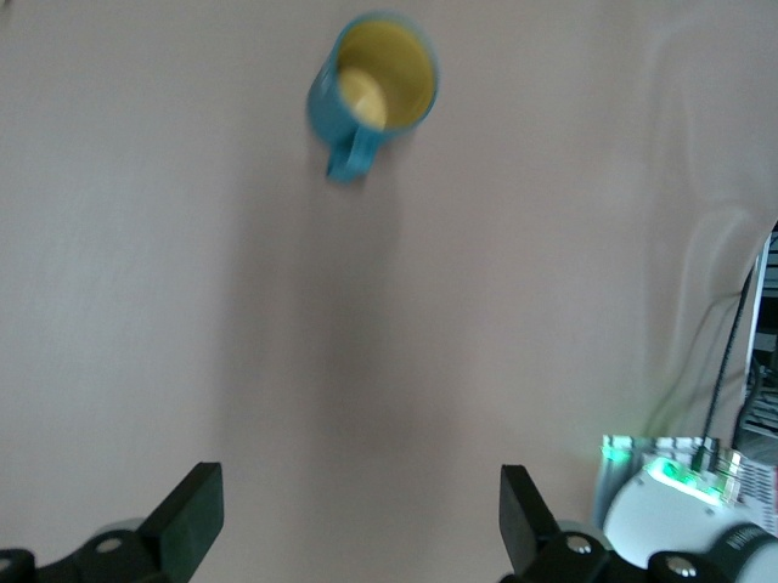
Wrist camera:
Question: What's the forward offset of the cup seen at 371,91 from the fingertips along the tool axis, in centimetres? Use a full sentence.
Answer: Along where the gripper points, the separation between its tips and the cup seen at 371,91 is 26 centimetres.

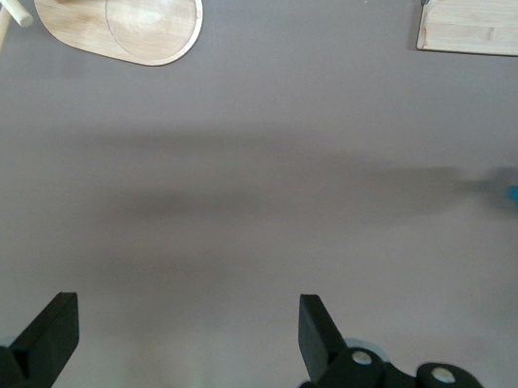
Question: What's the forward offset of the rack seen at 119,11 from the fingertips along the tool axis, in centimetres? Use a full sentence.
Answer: Along where the gripper points, the separation between its tips and the rack seen at 119,11 is 35 centimetres.

